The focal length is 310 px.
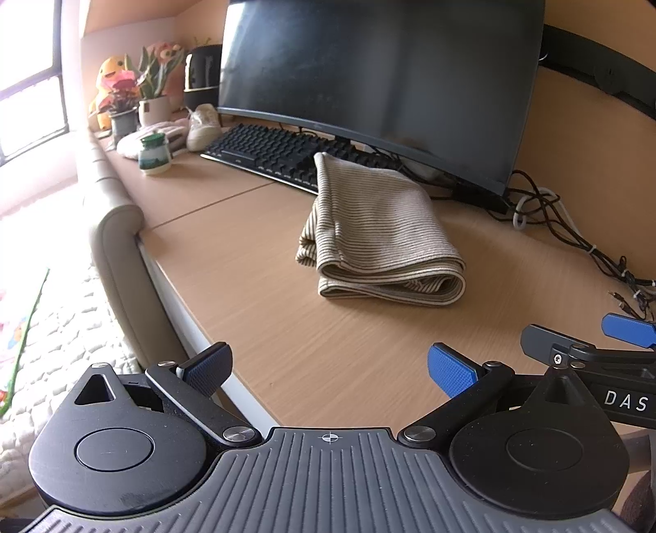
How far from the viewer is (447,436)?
6.4 cm

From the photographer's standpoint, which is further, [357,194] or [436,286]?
[357,194]

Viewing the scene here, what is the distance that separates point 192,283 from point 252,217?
0.15 m

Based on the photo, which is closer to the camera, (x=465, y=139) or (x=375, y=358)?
(x=375, y=358)

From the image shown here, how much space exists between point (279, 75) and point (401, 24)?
0.928ft

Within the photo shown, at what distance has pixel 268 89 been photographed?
21.88 inches

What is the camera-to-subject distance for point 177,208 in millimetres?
451

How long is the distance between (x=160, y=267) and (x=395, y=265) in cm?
27.8

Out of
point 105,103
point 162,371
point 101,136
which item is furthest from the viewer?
point 101,136

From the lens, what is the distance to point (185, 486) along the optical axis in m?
0.04

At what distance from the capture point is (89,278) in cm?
70.0

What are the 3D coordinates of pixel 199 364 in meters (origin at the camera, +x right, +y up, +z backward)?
(-0.047, -0.032, -0.104)

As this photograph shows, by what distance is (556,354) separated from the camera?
0.399ft

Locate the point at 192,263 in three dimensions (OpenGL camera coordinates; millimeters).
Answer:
(-163, 19, -351)

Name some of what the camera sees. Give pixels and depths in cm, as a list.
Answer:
- curved monitor (369,74): 40.7 cm
- black keyboard (270,152): 55.2 cm
- beige striped garment (377,238): 32.0 cm
- bottle (153,154): 54.3 cm
- wooden desk (328,349): 27.0 cm

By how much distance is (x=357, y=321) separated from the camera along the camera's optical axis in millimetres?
296

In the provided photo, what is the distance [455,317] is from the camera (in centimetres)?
30.4

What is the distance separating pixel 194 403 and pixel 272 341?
7.90 inches
